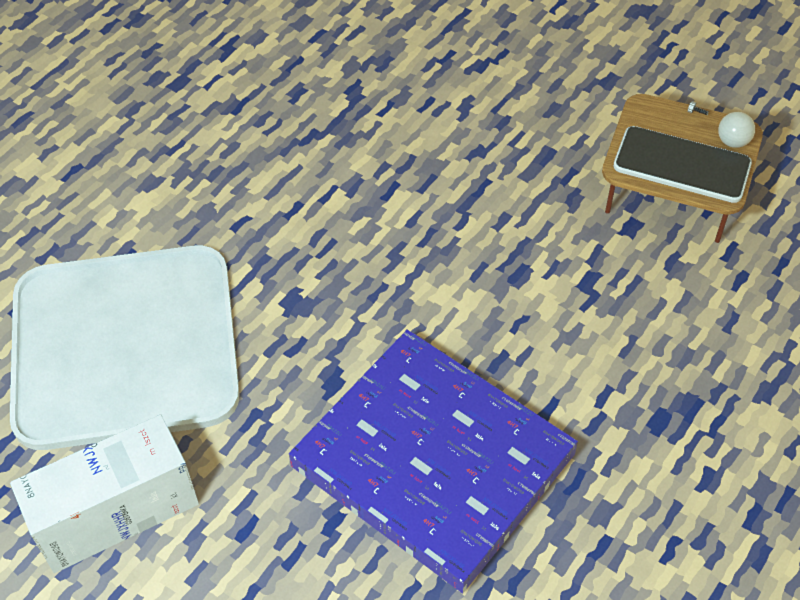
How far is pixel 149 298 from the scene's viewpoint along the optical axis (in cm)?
146.3

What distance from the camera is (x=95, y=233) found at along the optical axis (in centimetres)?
152.4

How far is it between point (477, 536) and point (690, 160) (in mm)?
536

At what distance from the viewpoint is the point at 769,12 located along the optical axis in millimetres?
1743

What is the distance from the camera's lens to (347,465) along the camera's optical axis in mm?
1300

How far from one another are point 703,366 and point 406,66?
59.1 cm

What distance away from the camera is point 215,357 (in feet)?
4.639

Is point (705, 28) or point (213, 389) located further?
point (705, 28)

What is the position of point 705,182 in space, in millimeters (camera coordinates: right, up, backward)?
(360, 139, -1454)

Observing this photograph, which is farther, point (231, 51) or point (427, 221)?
point (231, 51)

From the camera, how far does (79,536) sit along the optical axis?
4.057 feet

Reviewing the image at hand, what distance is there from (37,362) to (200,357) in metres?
0.186

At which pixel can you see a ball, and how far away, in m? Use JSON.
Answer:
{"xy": [736, 129], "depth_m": 1.464}

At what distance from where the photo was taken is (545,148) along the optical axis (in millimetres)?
1599

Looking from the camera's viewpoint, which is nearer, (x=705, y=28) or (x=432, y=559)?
(x=432, y=559)

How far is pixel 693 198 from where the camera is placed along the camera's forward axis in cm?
145.1

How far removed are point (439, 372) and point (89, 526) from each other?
15.97 inches

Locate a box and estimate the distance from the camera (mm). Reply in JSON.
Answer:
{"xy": [433, 458], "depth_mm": 1304}

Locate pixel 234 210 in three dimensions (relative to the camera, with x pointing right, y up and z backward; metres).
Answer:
(-0.207, 0.112, -1.543)
